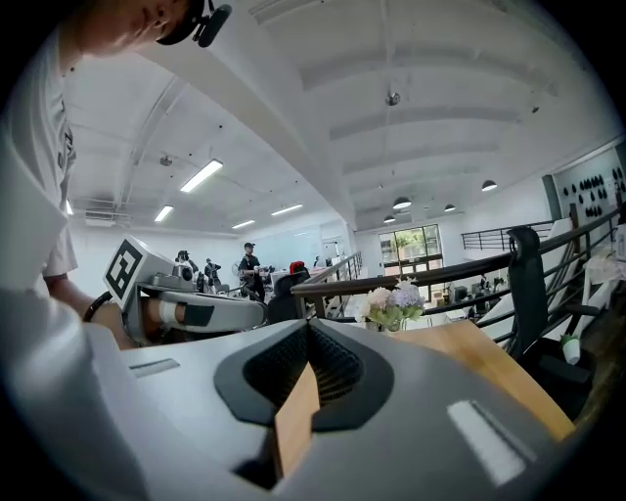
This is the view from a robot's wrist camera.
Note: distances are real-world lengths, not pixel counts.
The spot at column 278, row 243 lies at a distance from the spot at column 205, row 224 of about 3.24 meters.
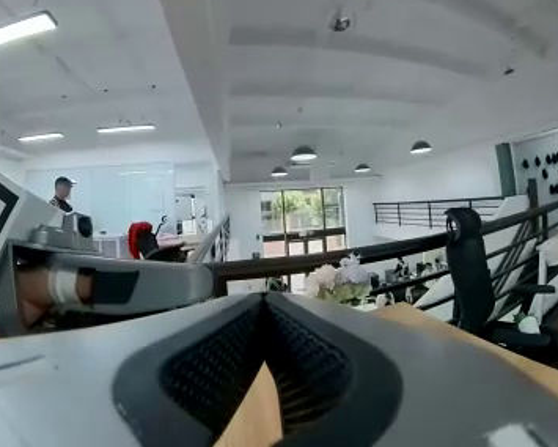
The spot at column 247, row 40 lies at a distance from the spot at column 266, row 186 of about 4.90 meters.
